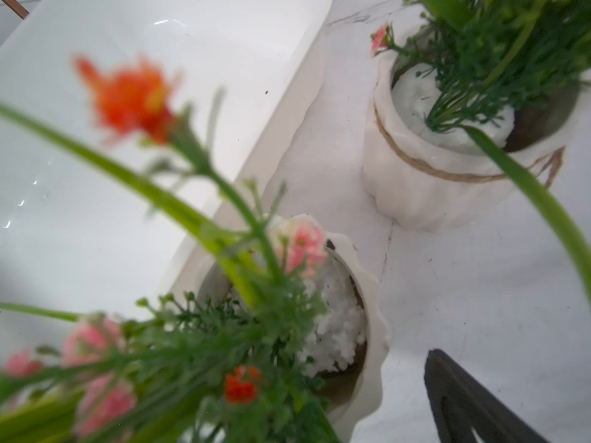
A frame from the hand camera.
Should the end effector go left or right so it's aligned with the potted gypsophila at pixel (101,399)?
From what I can see, left.
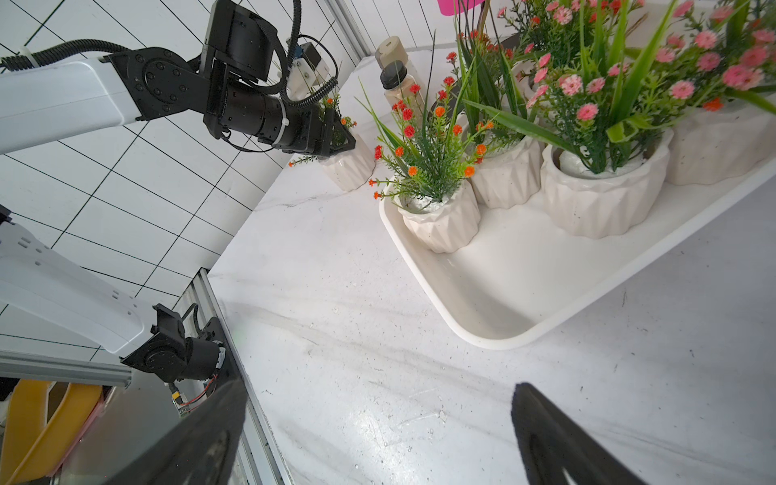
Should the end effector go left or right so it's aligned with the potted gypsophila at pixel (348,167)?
From what I can see, left.
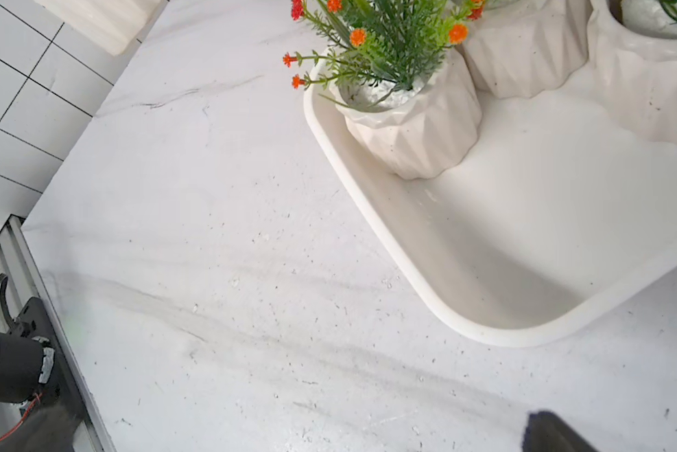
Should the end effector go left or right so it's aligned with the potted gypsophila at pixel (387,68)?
From what I can see, right.
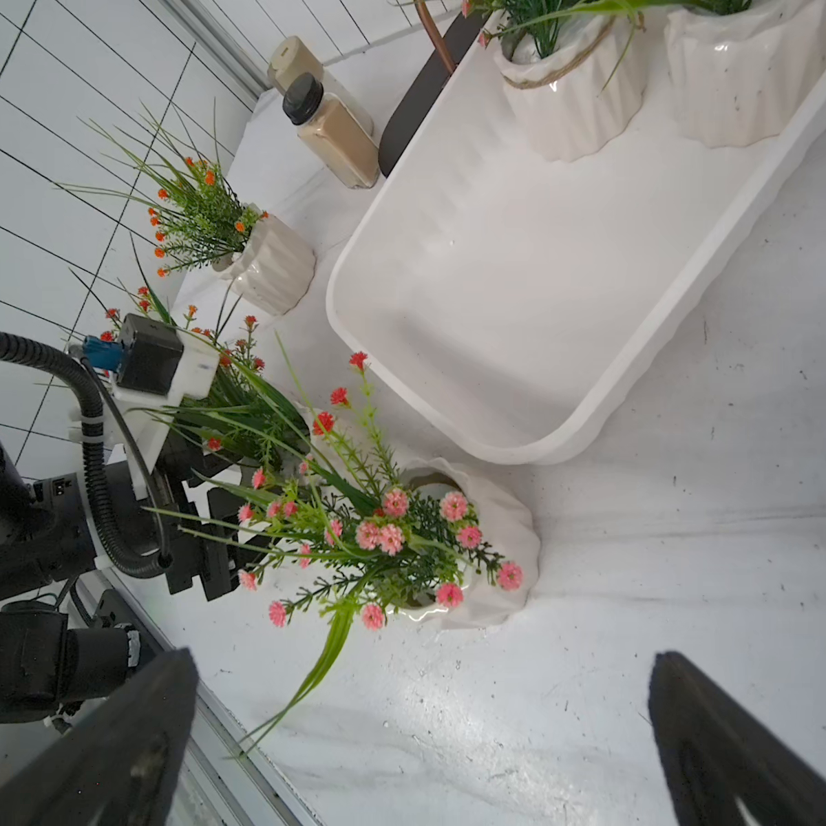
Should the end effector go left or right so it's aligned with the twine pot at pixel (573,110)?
From what I can see, right.
